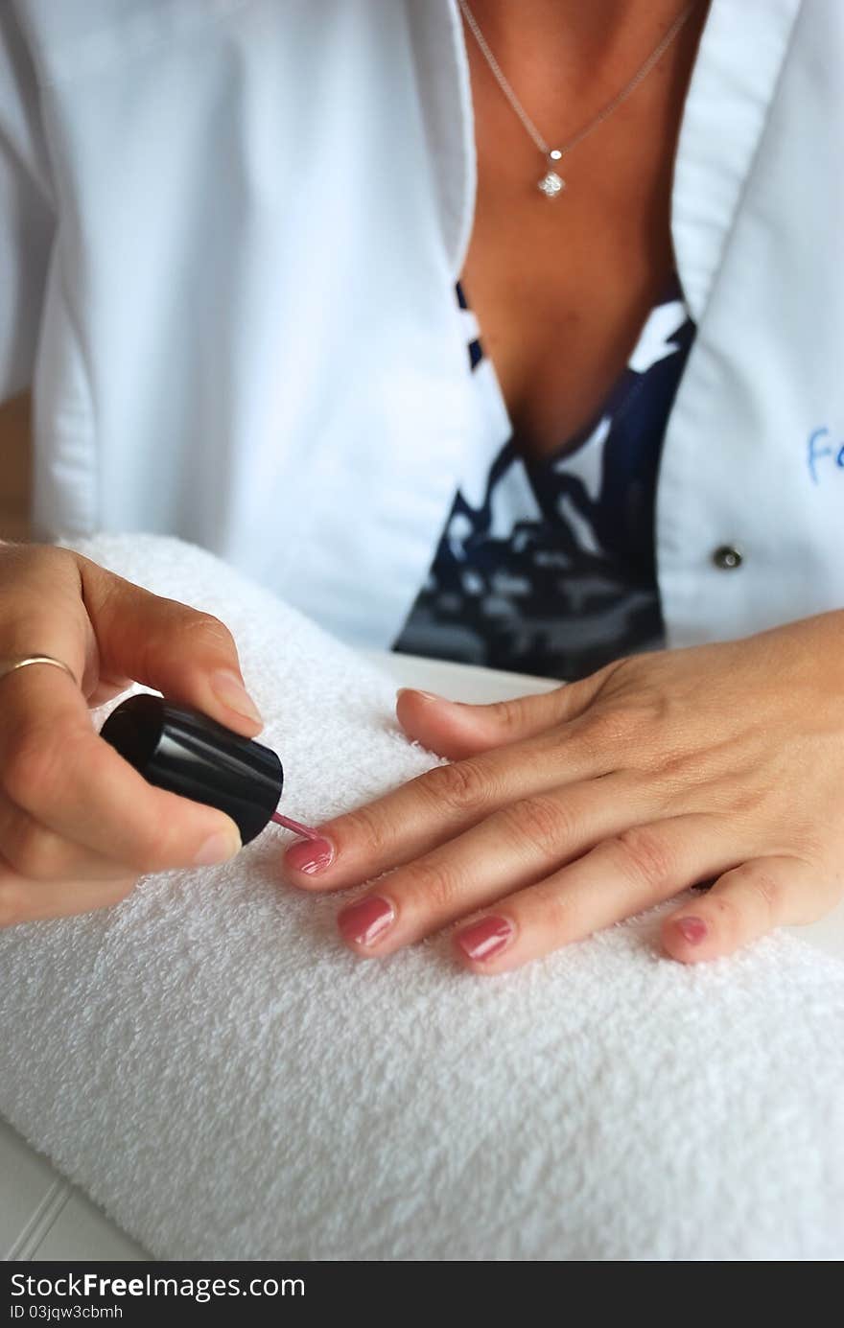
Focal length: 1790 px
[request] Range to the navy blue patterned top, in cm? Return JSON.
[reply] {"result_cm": 72.4}
